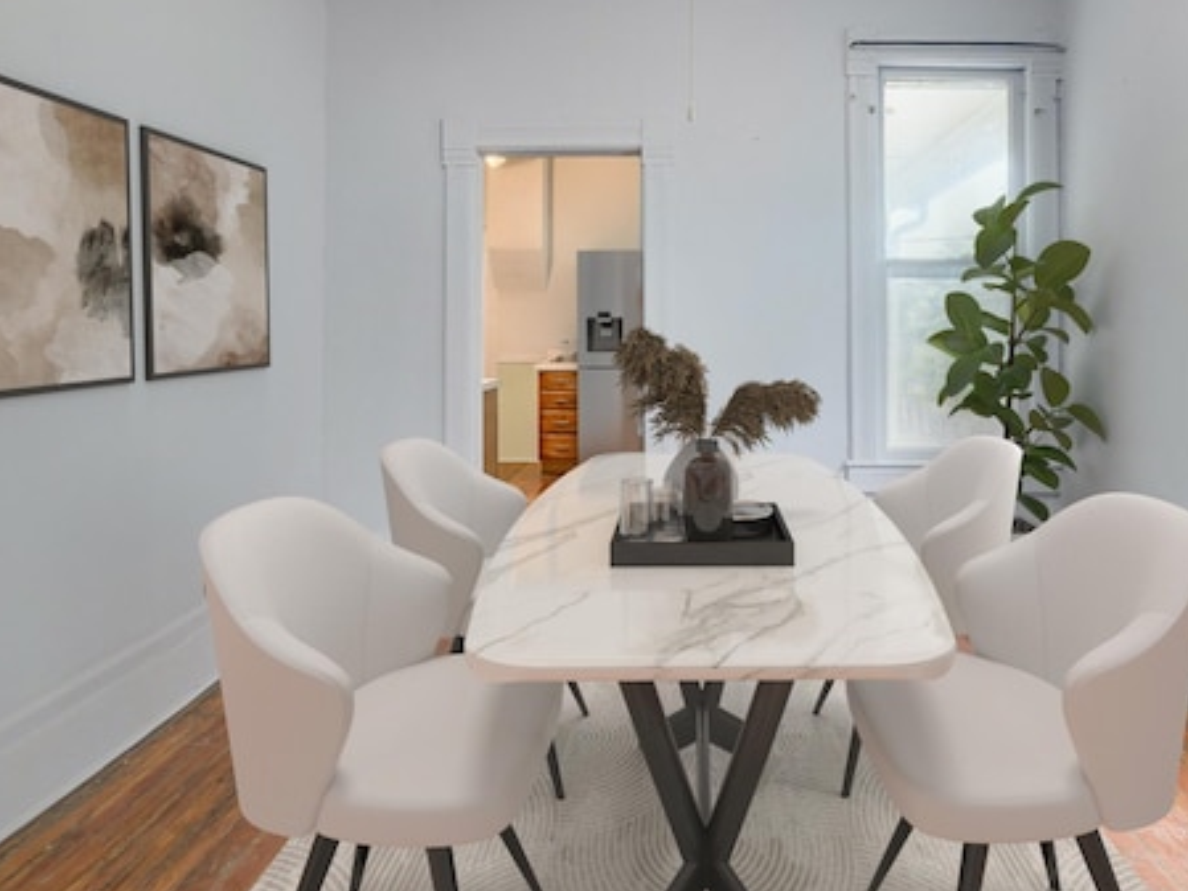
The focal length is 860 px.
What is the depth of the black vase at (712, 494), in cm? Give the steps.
Opposite edges: (709, 437), (709, 536)
True size: about 19.5 cm
Size in the image = 536 - 437 = 99 px
Depth = focal length * true size / size in the image = 860 * 19.5 / 99 = 169.4 cm
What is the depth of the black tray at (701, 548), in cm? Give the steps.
Opposite edges: (611, 534), (791, 534)
True size: about 34.4 cm
Size in the image = 791 - 611 = 180 px
Depth = focal length * true size / size in the image = 860 * 34.4 / 180 = 164.4 cm
